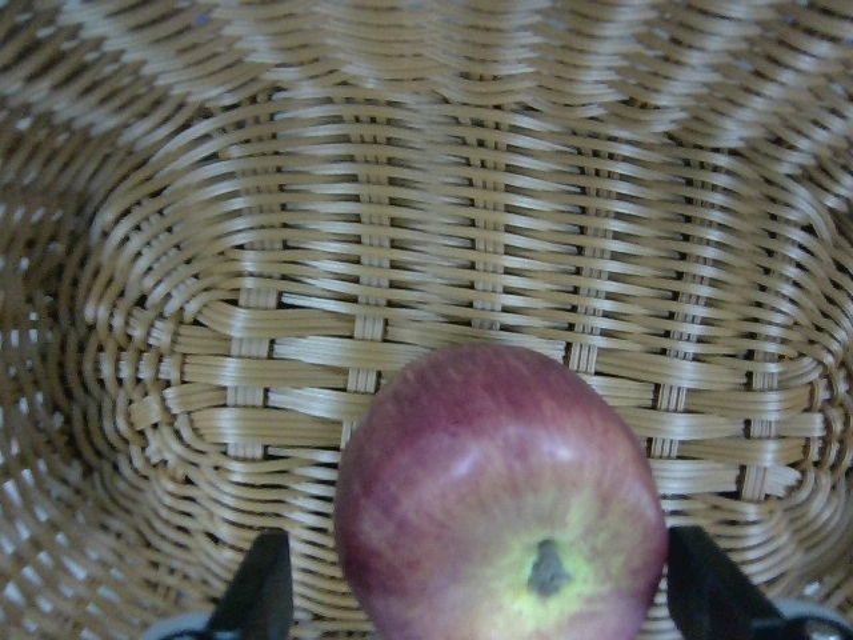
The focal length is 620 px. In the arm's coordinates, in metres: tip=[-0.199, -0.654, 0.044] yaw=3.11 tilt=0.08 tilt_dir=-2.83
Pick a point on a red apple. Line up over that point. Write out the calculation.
Red apple: pixel (499, 514)
Going straight down, the gripper lands at: (474, 543)
Gap right in the picture ≈ 0.000 m
Gap up in the picture ≈ 0.022 m
Picture right, in the arm's axes = (cos(yaw), sin(yaw)) = (cos(3.11), sin(3.11)) = (-1.000, 0.032)
Picture up, in the arm's axes = (-sin(yaw), cos(yaw)) = (-0.032, -1.000)
Move = gap right × picture right + gap up × picture up = 0.000 × (-1.000, 0.032) + 0.022 × (-0.032, -1.000) = (-0.001, -0.022) m
Target = tip + move = (-0.199, -0.654) + (-0.001, -0.022) = (-0.200, -0.676) m
Distance to move = √((-0.001)² + (-0.022)²) = 0.022 m
Already lined up (within 0.02 m)? 0.022 ≥ 0.02, so no
